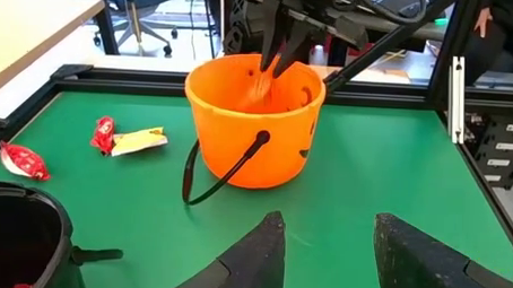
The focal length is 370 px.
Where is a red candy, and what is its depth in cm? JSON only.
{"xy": [24, 163], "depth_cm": 49.9}
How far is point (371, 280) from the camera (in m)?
0.405
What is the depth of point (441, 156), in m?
0.594
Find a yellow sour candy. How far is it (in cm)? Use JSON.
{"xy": [147, 138], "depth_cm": 55.1}
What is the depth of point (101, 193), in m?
0.485
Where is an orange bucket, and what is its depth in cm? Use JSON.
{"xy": [254, 140], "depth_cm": 42.4}
